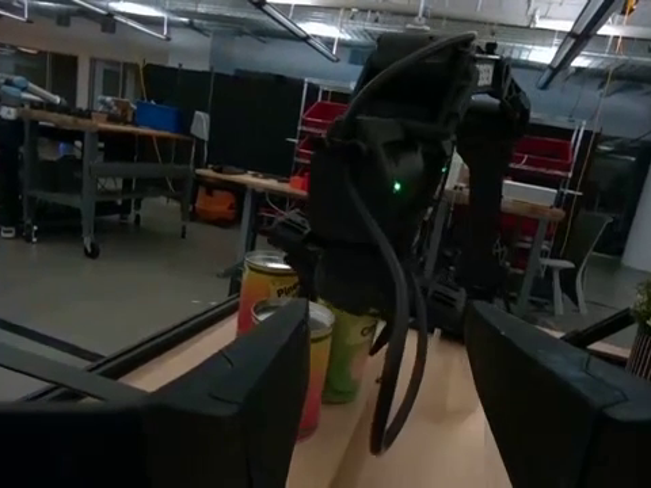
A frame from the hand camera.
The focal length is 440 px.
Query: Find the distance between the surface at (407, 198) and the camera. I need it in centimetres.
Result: Roughly 28.3 centimetres
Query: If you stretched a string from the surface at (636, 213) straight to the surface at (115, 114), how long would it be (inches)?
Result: Roughly 202.5 inches
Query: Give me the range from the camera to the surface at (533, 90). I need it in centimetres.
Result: Roughly 442.1 centimetres
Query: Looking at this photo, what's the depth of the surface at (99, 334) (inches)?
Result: Roughly 92.6 inches
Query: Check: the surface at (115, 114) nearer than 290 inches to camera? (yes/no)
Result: Yes
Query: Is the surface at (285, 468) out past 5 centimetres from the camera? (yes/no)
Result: Yes
